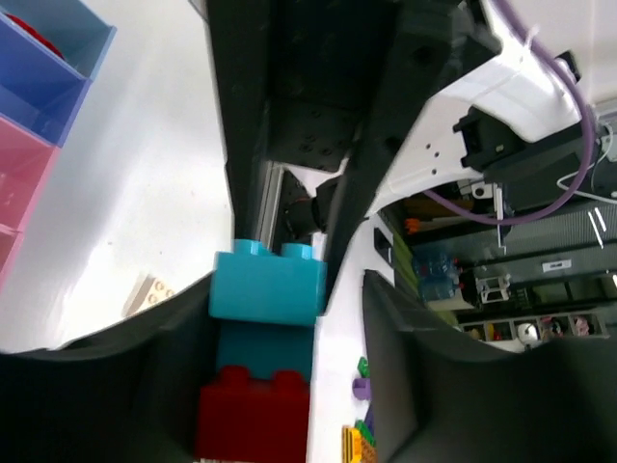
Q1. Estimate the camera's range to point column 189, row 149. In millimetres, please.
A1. 516mm

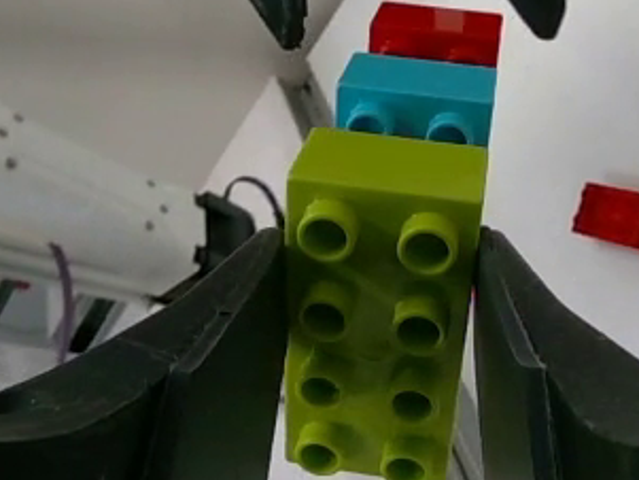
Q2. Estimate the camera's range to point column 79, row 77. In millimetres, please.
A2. 845mm

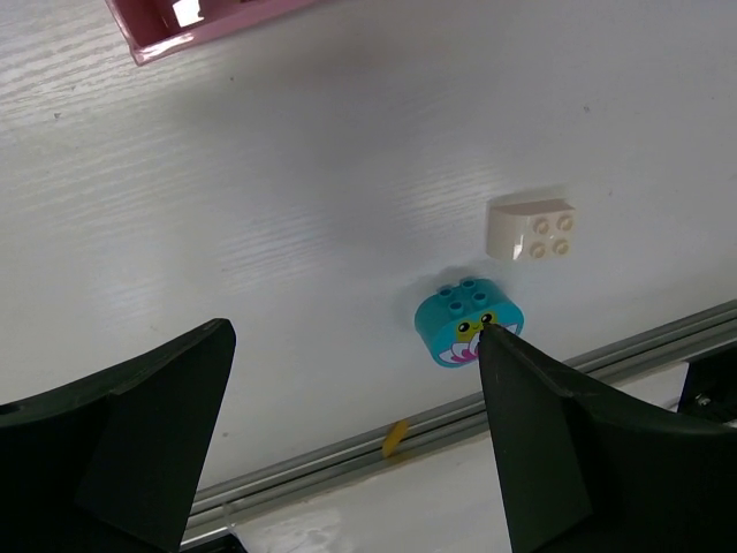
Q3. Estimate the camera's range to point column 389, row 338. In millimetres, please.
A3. 307mm

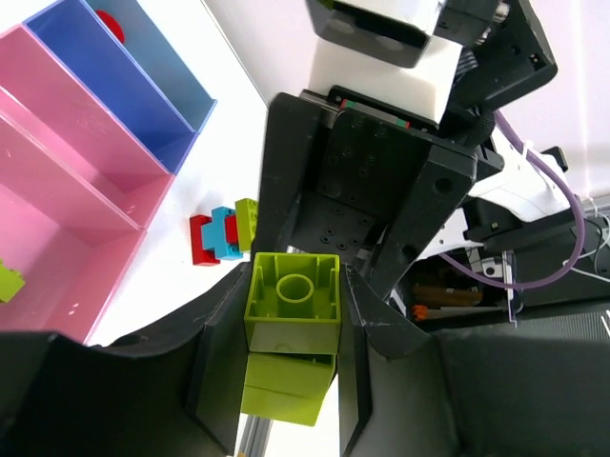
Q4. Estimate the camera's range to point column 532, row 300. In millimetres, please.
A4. 845mm

